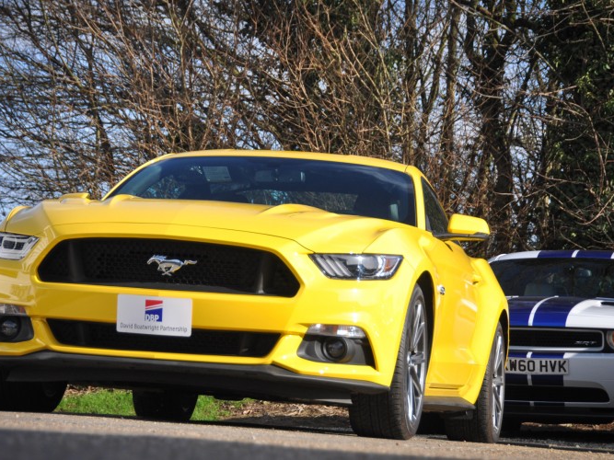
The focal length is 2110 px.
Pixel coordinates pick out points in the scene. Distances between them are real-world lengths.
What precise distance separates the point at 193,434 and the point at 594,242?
70.2ft

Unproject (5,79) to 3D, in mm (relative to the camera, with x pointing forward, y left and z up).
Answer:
(32072, 4576, 2288)

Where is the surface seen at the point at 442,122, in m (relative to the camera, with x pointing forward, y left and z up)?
(27.83, -1.78, 1.41)

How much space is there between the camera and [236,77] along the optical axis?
96.4ft

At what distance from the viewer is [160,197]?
479 inches

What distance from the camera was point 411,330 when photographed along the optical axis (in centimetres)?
1041

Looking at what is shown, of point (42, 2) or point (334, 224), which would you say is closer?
point (334, 224)

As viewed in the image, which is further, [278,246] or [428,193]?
[428,193]

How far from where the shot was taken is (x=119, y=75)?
29315 millimetres

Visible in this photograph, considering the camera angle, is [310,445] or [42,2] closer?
[310,445]

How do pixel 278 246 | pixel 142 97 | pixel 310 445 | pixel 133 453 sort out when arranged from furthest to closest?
pixel 142 97
pixel 278 246
pixel 310 445
pixel 133 453

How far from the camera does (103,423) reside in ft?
29.5

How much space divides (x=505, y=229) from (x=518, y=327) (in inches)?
448

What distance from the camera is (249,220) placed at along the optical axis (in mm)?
10066

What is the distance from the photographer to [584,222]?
28.8 m

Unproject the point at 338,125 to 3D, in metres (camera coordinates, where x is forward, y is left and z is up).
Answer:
(27.07, -0.40, 1.34)

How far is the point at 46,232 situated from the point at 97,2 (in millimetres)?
21260

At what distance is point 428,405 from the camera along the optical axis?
11.6 metres

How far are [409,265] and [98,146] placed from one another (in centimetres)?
1831

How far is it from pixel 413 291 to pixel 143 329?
1479 mm

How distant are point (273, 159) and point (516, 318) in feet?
16.0

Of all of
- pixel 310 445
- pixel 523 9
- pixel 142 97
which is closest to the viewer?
pixel 310 445

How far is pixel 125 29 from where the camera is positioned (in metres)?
30.4
